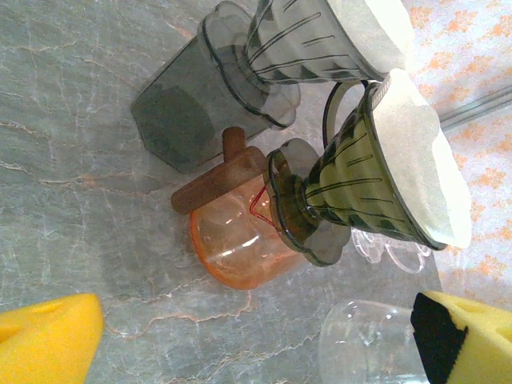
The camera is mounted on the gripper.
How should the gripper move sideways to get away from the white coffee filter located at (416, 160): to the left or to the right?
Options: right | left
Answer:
left
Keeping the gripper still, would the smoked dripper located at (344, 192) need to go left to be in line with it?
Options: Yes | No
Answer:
Yes
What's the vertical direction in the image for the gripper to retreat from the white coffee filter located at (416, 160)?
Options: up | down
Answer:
down
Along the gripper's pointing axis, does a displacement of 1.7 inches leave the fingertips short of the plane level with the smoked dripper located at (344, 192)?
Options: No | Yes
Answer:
Yes
